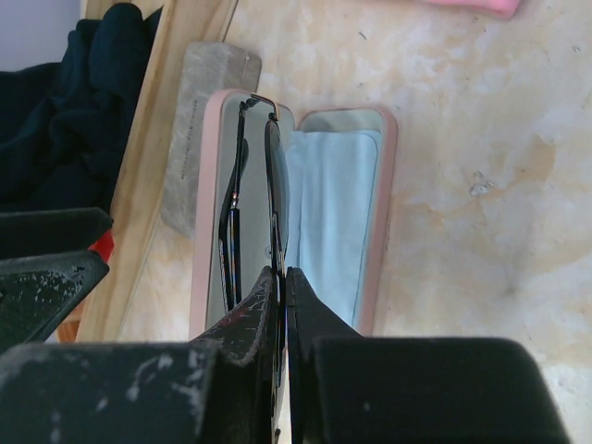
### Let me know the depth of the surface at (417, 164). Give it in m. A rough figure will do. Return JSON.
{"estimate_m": 0.20}

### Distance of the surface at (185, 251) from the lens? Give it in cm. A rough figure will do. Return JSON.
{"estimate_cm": 38}

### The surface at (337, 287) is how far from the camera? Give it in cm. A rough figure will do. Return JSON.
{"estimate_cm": 24}

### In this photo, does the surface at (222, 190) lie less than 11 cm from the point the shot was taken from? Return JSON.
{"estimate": false}

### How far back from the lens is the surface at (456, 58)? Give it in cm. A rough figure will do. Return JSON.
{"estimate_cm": 18}

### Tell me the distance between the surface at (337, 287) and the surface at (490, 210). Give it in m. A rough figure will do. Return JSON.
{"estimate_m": 0.10}

